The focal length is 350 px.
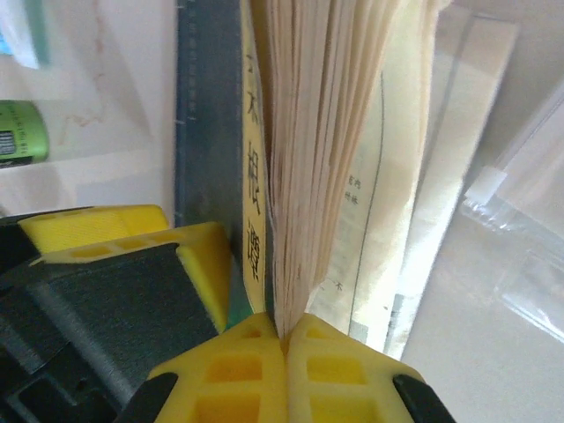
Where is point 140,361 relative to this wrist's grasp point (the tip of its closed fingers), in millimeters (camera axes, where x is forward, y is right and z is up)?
(4, -41, -9)

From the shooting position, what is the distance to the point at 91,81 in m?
0.212

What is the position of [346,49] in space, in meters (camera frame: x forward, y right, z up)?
(0.069, 0.014, 0.032)

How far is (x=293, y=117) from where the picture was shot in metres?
0.068

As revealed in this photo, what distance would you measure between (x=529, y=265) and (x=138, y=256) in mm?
118

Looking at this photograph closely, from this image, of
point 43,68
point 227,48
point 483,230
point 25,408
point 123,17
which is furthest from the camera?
point 43,68

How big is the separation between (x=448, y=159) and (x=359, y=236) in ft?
0.137

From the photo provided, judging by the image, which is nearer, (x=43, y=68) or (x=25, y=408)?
(x=25, y=408)

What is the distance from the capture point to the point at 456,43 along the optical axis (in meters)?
0.102

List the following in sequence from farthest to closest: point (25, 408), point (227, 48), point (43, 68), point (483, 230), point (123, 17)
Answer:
1. point (43, 68)
2. point (123, 17)
3. point (227, 48)
4. point (483, 230)
5. point (25, 408)

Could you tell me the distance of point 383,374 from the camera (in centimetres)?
6.4

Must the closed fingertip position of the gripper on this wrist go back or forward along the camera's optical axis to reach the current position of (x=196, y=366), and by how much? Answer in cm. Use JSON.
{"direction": "back", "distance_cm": 2.7}

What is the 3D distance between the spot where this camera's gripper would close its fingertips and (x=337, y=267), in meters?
0.055

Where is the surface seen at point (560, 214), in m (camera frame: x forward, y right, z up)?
(0.097, 0.080, -0.001)

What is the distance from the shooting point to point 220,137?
0.149 metres

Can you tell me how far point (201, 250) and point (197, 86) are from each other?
7.9 centimetres

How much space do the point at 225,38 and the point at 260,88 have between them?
7.9cm

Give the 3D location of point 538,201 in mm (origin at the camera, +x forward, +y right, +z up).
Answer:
(100, 76, 3)

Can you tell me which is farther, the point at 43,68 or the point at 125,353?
the point at 43,68

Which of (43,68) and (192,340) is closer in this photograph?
(192,340)

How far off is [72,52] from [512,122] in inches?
9.51

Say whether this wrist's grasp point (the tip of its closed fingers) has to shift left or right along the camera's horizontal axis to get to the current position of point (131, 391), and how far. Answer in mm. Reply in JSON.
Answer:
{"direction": "left", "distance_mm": 44}

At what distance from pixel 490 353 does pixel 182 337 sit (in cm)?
10.5

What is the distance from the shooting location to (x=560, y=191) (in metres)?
0.096

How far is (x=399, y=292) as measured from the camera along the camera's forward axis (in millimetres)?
133

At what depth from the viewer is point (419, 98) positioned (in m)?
0.104

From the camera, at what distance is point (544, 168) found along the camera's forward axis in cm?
9.7
